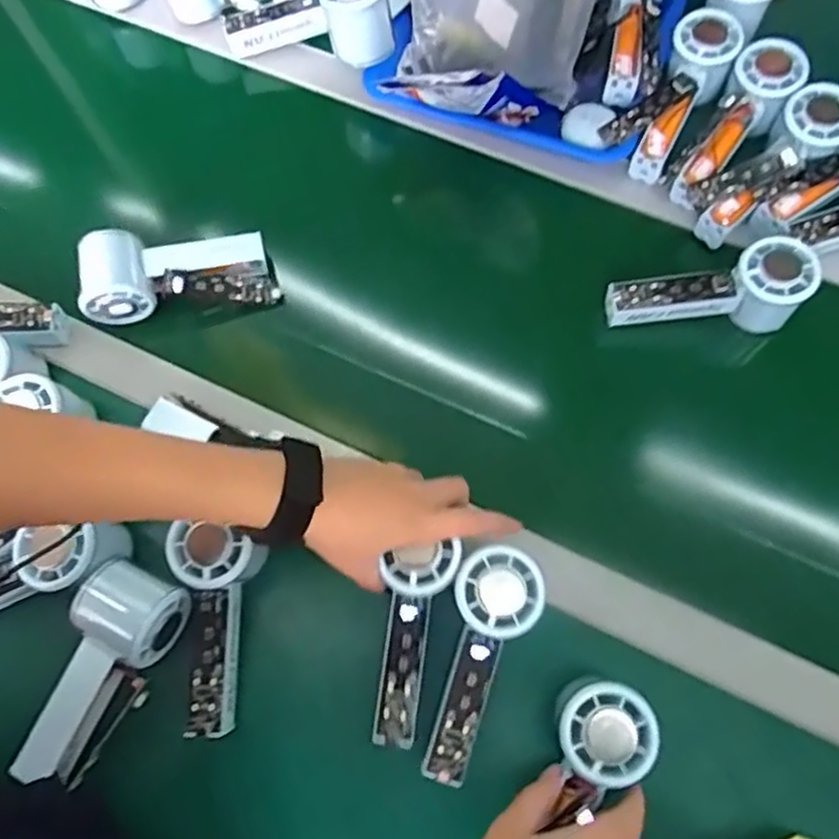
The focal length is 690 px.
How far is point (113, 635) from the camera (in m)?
0.45
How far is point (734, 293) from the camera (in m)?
0.52
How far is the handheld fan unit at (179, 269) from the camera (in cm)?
57.9
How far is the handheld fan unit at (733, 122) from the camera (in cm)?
59.0
